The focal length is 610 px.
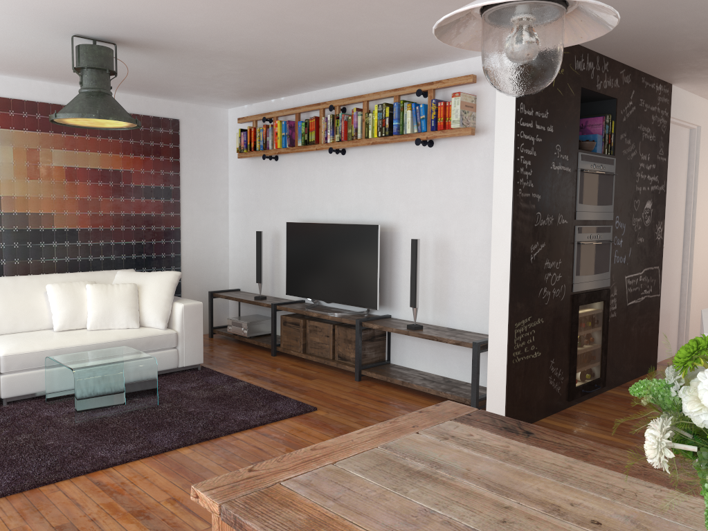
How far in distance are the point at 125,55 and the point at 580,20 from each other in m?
4.03

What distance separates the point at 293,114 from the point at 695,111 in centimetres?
377

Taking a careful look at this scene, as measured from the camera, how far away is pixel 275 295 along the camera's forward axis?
20.9 ft

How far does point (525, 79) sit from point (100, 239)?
216 inches

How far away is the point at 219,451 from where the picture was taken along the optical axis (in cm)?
350

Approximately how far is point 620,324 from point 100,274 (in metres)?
4.35

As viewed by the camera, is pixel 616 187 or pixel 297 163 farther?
pixel 297 163

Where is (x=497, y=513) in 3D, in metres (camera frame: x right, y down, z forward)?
(0.30, 0.52, 1.29)

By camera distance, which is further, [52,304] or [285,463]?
[52,304]

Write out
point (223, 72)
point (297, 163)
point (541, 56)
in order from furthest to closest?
point (297, 163)
point (223, 72)
point (541, 56)

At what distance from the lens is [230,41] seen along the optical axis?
4.14 metres

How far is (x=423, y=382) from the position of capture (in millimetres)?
4645

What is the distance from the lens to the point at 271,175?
6.33 m

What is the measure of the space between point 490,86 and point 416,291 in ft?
5.17

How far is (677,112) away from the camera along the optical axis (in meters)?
5.44

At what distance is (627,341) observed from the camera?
501 cm

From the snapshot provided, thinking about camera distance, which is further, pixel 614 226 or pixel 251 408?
pixel 614 226

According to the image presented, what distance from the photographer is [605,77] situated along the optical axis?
4410 mm

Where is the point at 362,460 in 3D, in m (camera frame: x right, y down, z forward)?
(0.02, 0.49, 1.55)

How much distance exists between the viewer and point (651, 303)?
531cm

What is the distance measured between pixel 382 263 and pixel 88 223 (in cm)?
288

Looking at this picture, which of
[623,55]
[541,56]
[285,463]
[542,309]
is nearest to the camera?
[541,56]

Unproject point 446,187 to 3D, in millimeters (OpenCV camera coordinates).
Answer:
(708, -601, 4718)
